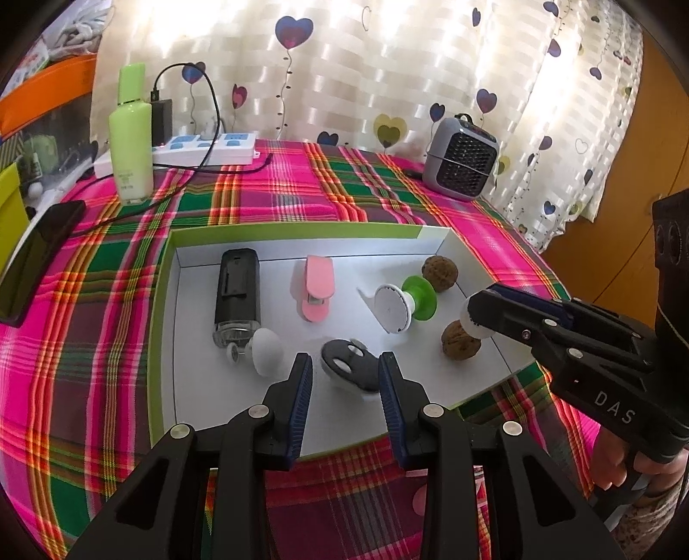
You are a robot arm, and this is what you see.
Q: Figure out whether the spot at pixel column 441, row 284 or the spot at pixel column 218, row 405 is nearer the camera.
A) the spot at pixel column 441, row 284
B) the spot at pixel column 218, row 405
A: B) the spot at pixel column 218, row 405
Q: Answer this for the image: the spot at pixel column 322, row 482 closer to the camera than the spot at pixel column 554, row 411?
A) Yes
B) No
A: A) Yes
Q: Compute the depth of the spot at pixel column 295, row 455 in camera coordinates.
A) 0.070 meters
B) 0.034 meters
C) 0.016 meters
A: A) 0.070 meters
